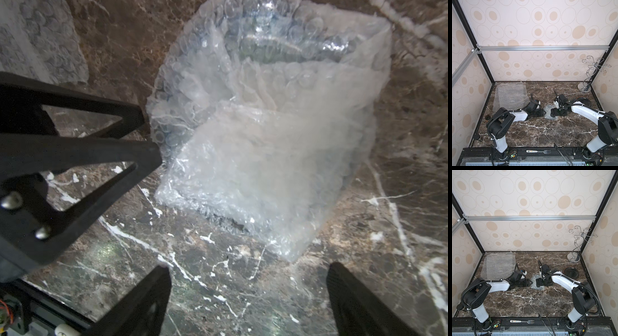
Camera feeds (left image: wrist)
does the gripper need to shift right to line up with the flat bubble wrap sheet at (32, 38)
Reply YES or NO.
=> NO
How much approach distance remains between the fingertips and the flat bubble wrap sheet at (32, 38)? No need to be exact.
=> About 14 centimetres along the axis.
